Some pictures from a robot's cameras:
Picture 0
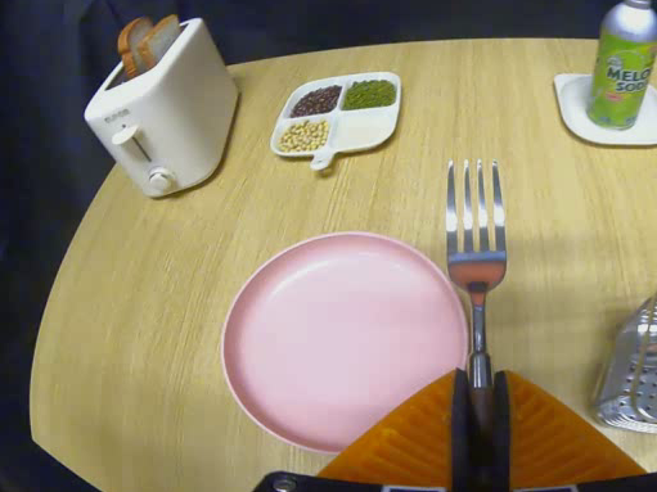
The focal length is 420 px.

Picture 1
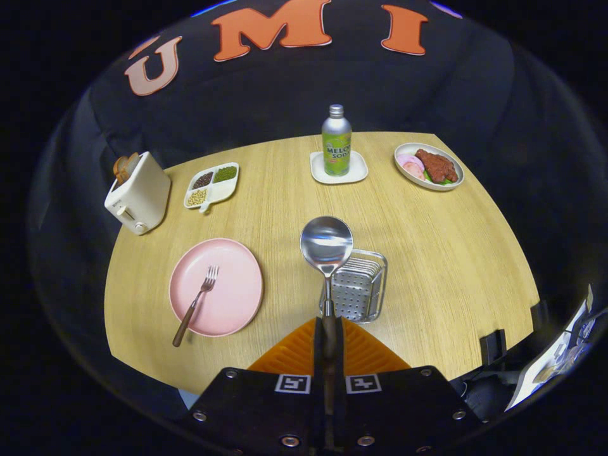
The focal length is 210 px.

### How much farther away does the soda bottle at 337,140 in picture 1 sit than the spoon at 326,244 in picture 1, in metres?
It's 0.223 m deeper.

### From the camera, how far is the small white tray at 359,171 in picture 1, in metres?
Close to 0.479 m.

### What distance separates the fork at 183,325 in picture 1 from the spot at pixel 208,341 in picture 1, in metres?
Best guess: 0.058 m.

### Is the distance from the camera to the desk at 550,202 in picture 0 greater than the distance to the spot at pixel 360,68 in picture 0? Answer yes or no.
no

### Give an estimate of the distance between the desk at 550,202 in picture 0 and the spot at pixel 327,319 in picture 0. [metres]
Best guess: 0.240 m.

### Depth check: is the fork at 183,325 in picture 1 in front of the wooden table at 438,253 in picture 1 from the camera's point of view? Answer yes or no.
yes

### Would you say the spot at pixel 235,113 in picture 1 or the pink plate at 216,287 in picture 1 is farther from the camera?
The spot at pixel 235,113 in picture 1 is farther.

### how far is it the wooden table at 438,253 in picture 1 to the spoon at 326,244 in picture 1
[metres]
Roughly 0.288 m in a straight line.

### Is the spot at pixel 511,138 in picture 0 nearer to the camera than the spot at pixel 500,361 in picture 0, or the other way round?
Closer: the spot at pixel 500,361 in picture 0

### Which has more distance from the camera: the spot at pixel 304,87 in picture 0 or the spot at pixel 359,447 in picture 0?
The spot at pixel 304,87 in picture 0 is further.

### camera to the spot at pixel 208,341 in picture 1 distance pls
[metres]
That's 0.294 m.

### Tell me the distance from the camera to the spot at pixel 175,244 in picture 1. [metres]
Maybe 0.435 m.

